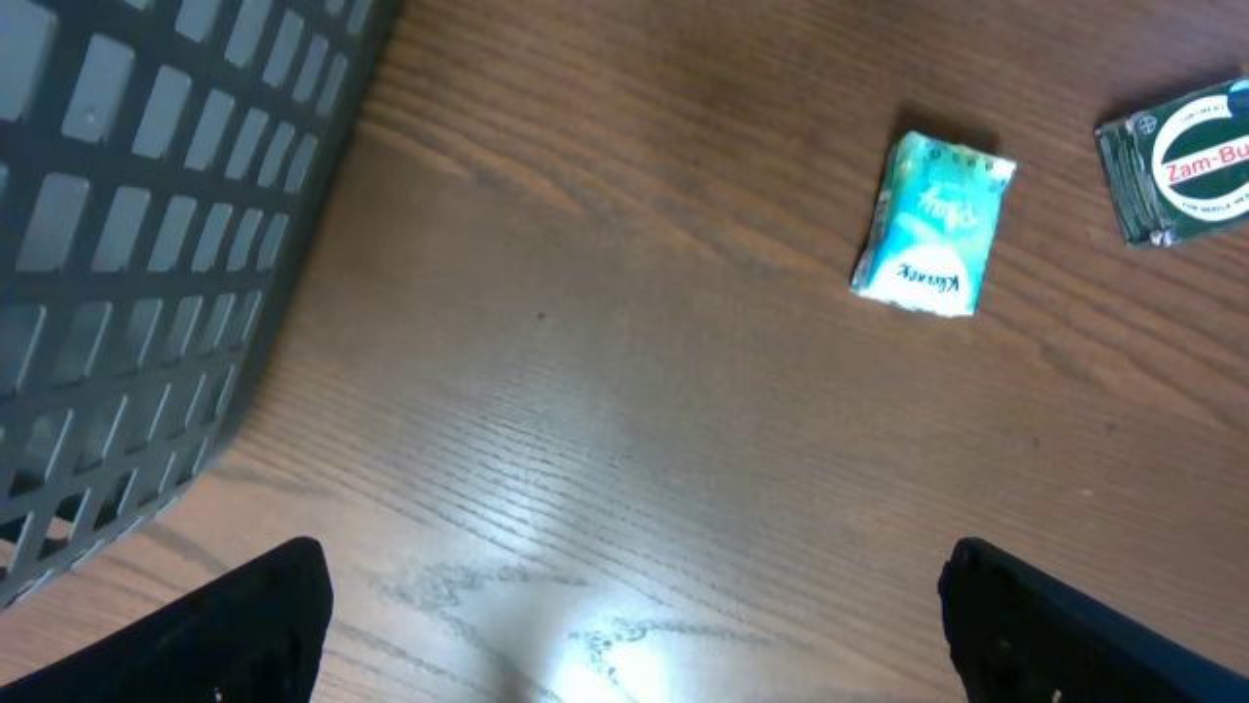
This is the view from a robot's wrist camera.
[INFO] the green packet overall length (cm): 8
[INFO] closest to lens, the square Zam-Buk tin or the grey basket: grey basket
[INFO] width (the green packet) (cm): 5
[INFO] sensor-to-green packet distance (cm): 28
